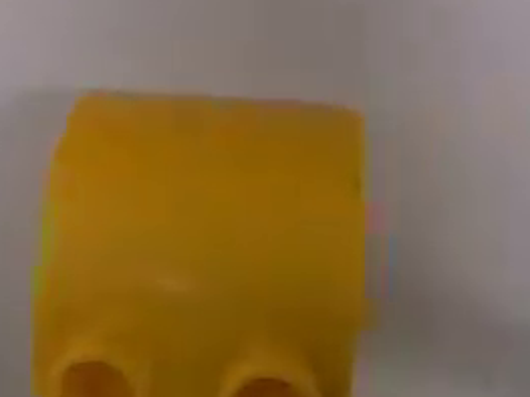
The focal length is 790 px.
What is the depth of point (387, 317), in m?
0.10
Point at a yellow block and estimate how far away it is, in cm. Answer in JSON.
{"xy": [202, 289], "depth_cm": 7.1}
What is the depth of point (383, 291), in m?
0.09
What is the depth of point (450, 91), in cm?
8.8
